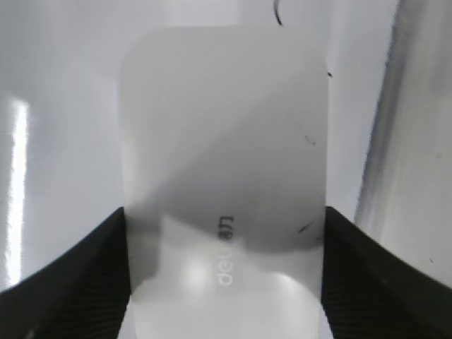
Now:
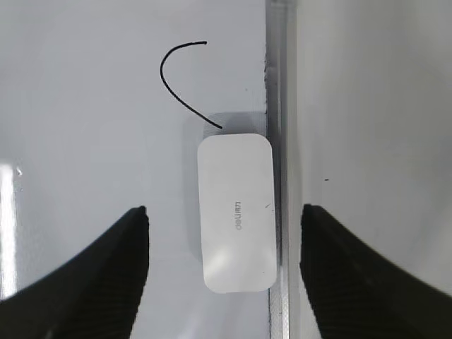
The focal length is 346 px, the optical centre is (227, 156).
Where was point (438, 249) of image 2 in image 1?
out of view
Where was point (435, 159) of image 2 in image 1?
out of view
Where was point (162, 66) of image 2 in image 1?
out of view
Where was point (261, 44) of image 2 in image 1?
out of view
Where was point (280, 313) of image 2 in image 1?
hidden
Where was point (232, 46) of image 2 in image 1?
out of view
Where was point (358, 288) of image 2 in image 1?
on the gripper
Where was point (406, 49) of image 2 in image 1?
out of view
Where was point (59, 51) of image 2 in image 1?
out of view
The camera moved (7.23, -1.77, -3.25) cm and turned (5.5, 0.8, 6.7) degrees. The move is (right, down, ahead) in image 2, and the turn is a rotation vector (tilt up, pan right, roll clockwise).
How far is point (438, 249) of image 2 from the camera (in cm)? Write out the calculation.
Same point in image 1: out of view, so can't triangulate
Estimated depth ≈ 32.4 cm
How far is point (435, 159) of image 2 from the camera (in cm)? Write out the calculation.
Same point in image 1: out of view, so can't triangulate
Estimated depth ≈ 31.7 cm
